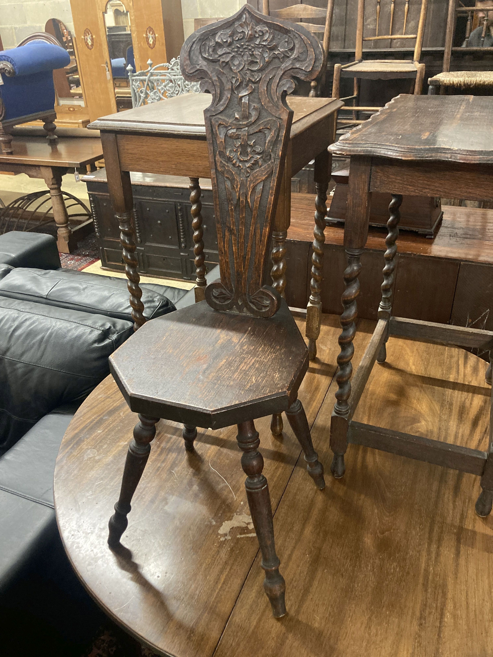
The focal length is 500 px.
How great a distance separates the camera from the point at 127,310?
6.02 feet

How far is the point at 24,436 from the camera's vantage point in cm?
145

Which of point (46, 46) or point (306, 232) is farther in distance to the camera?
point (46, 46)

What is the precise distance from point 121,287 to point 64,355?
702 mm

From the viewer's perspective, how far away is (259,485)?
2.92 feet

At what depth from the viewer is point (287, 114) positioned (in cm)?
99

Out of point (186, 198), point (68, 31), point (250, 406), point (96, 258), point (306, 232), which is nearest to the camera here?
point (250, 406)

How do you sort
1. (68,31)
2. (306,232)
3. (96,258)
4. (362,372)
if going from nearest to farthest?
(362,372) → (306,232) → (96,258) → (68,31)

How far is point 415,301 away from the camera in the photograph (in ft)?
7.16

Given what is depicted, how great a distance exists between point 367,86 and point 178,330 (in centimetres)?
446

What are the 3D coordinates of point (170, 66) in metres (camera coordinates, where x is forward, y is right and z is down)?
(4.26, -0.64, -2.22)

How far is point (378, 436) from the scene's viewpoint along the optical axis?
1.16 metres

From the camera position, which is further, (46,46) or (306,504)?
(46,46)

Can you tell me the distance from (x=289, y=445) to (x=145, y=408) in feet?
1.85

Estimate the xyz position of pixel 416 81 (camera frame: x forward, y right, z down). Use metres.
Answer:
(3.67, 1.24, -1.81)

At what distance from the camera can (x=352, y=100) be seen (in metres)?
4.61

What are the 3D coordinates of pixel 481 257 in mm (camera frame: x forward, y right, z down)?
(2047, 957, -291)

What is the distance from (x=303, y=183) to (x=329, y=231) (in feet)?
5.75

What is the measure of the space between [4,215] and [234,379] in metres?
4.56

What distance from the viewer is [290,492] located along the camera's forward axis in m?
1.20

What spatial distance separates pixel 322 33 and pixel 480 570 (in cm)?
458

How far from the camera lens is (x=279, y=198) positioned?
117 centimetres

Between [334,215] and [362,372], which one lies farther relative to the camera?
[334,215]
